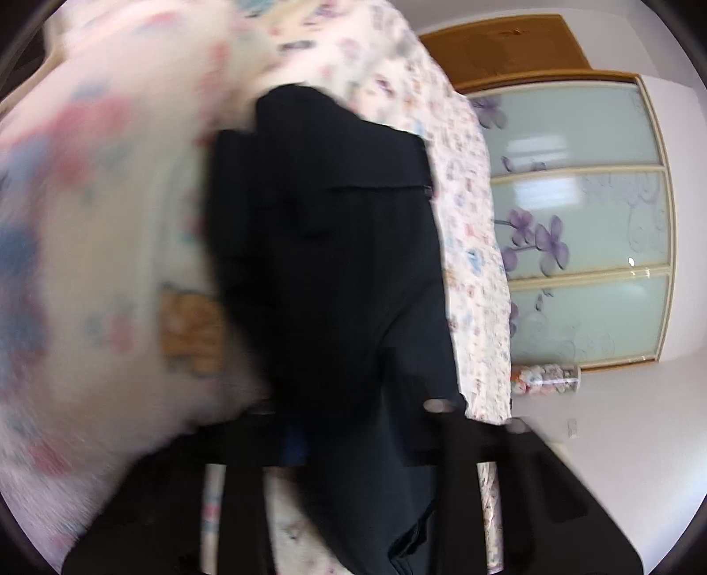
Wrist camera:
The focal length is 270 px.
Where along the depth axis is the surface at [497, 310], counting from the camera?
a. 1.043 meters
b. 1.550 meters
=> a
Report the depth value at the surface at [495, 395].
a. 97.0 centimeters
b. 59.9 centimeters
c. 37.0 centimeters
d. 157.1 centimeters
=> a
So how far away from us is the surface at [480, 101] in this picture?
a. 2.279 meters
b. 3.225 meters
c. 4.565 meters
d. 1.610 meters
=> d
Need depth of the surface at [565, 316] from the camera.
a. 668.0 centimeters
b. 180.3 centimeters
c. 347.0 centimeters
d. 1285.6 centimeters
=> b
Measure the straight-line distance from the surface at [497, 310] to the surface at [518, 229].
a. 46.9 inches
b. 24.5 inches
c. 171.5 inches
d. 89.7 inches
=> a
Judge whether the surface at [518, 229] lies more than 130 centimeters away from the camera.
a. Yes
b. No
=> a
